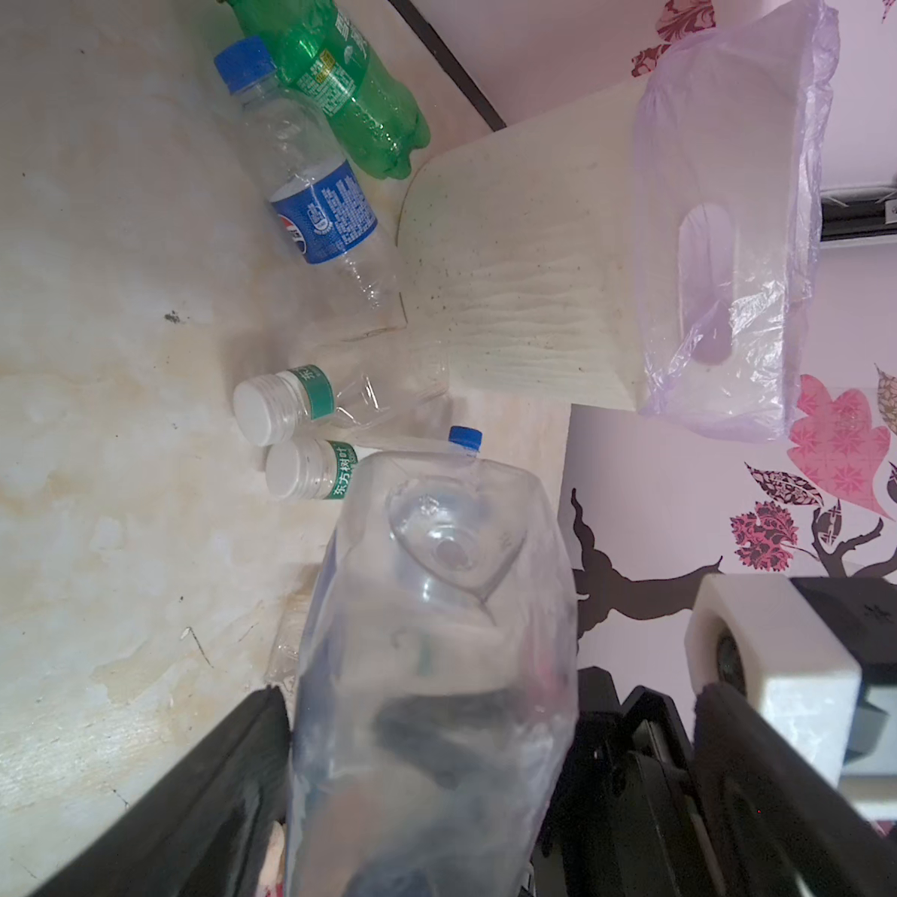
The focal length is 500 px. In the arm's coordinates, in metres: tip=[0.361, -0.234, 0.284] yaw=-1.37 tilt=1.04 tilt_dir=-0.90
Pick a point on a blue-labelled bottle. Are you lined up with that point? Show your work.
Blue-labelled bottle: at (323, 211)
Spot straight below the gripper: (7, 522)
Error right in the picture: about 0.141 m
Error up in the picture: about 0.163 m
Picture right, in the arm's axes = (cos(yaw), sin(yaw)) = (cos(-1.37), sin(-1.37)) = (0.199, -0.980)
Picture up, in the arm's axes = (-sin(yaw), cos(yaw)) = (0.980, 0.199)
Move = error right * picture right + error up * picture up = 0.141 * (0.199, -0.980) + 0.163 * (0.980, 0.199) = (0.188, -0.106) m
Target = tip + move = (0.361, -0.234) + (0.188, -0.106) = (0.549, -0.340) m
Length of the move = sqrt(0.188^2 + (-0.106)^2) = 0.216 m
Lined up (within 0.02 m)? 0.216 >= 0.02, so no
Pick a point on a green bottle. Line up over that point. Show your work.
Green bottle: at (360, 85)
Spot straight below the gripper: (7, 522)
Error right in the picture: about 0.165 m
Error up in the picture: about 0.242 m
Picture right, in the arm's axes = (cos(yaw), sin(yaw)) = (cos(-1.37), sin(-1.37)) = (0.199, -0.980)
Picture up, in the arm's axes = (-sin(yaw), cos(yaw)) = (0.980, 0.199)
Move = error right * picture right + error up * picture up = 0.165 * (0.199, -0.980) + 0.242 * (0.980, 0.199) = (0.270, -0.114) m
Target = tip + move = (0.361, -0.234) + (0.270, -0.114) = (0.631, -0.348) m
Length of the move = sqrt(0.270^2 + (-0.114)^2) = 0.293 m
Lined up already (within 0.02 m)? 0.293 >= 0.02, so no
